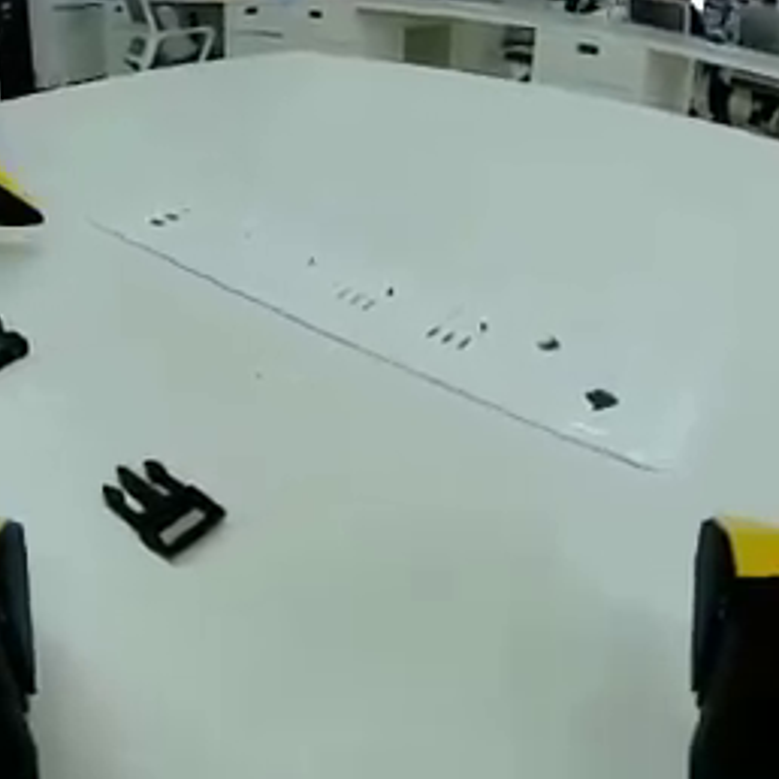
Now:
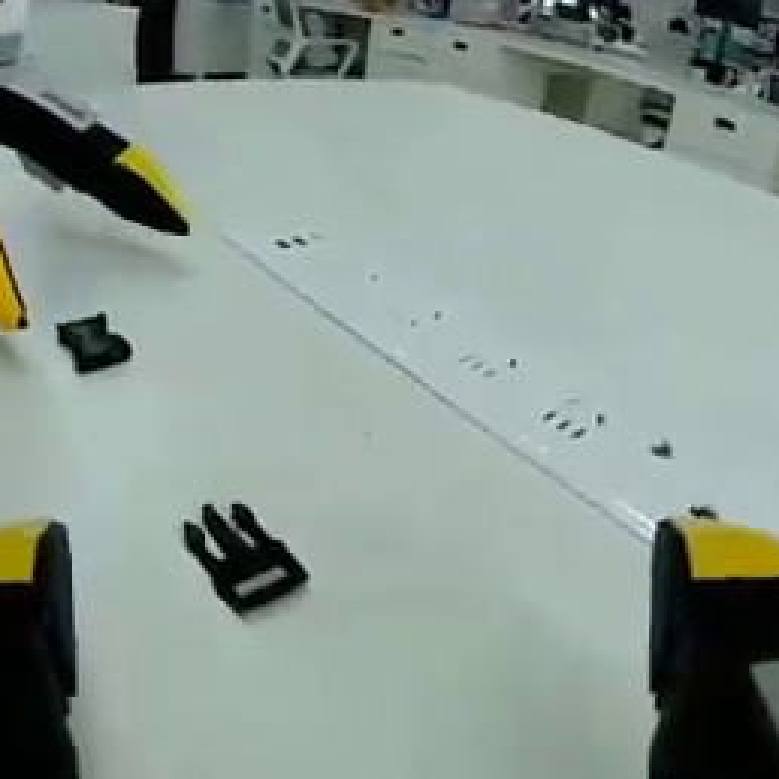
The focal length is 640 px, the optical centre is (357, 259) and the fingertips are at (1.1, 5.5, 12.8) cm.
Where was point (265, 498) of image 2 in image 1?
[170, 453]
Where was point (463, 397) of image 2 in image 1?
[346, 329]
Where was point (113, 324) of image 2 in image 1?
[8, 323]
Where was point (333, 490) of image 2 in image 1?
[240, 437]
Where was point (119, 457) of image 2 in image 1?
[32, 442]
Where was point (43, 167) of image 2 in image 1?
out of view
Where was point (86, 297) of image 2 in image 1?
out of view
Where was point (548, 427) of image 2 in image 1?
[433, 342]
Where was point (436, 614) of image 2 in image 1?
[356, 528]
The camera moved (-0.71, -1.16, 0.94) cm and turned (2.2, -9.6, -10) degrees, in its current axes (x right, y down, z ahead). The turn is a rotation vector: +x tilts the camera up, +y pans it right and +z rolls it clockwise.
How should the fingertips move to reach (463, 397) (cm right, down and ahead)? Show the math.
Match in image 1: (346, 329)
Lens distortion: too large to triangulate
Estimated depth ≈ 22.1 cm
Right of the camera ≈ 3.8 cm
Down from the camera ≈ 4.9 cm
From the fingertips = (right, down, depth) - fingertips = (3.8, 4.9, 22.1) - (1.1, 5.5, 12.8) = (2.7, -0.6, 9.3) cm
Between the fingers? no
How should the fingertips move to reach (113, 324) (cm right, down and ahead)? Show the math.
Match in image 1: (8, 323)
Lens distortion: too large to triangulate
Estimated depth ≈ 23.6 cm
Right of the camera ≈ -9.5 cm
Down from the camera ≈ 2.5 cm
From the fingertips = (right, down, depth) - fingertips = (-9.5, 2.5, 23.6) - (1.1, 5.5, 12.8) = (-10.6, -3.0, 10.8) cm
Between the fingers? no
